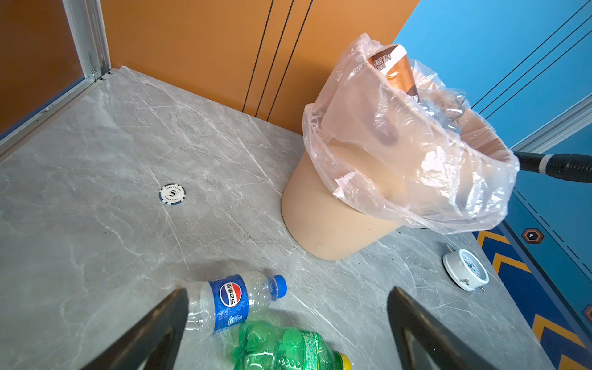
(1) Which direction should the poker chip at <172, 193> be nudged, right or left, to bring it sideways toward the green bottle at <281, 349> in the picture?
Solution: Right.
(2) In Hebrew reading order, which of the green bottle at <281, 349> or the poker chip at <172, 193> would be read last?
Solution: The poker chip.
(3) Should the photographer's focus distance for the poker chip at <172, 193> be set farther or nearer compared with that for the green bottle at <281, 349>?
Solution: Farther.
